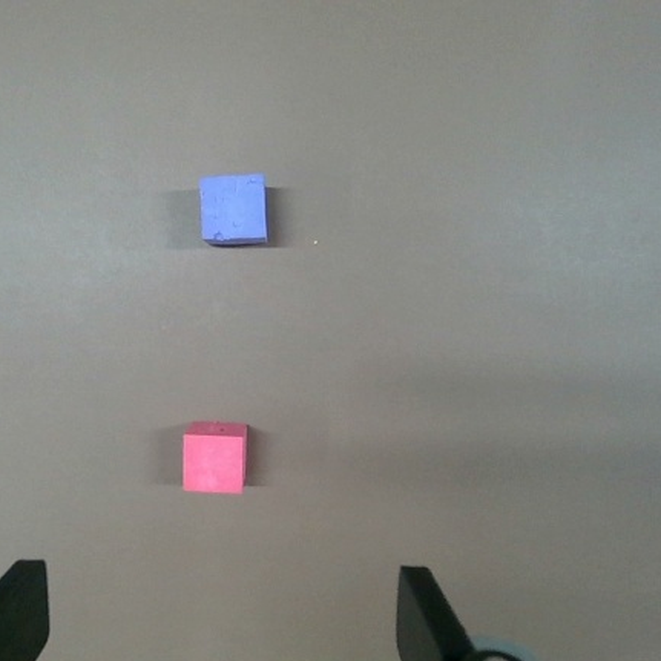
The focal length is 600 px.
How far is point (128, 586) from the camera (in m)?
0.678
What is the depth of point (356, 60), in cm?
59.5
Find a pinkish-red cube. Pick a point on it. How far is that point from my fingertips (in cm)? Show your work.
Where the fingertips would meet: at (223, 599), depth ≈ 16.4 cm
Pinkish-red cube: at (213, 457), depth ≈ 59.3 cm
Ahead = object depth − fingertip depth = 59.3 − 16.4 = 42.9 cm
Right of the fingertips ≈ -3.6 cm
Down from the fingertips ≈ 2.1 cm
Straight-line distance = √(ahead² + right² + down²) = √(42.9² + (-3.6)² + 2.1²) = 43.1 cm
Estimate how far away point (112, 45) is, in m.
0.600
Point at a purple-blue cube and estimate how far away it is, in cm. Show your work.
Pixel: (233, 209)
Opposite edges: (232, 176), (235, 246)
Apparent span = √((235 − 232)² + (246 − 176)²) = 70 px
Physical span ≈ 6.5 cm
Depth = focal length × physical span ÷ apparent span = 600 × 6.5 ÷ 70 = 55.7 cm
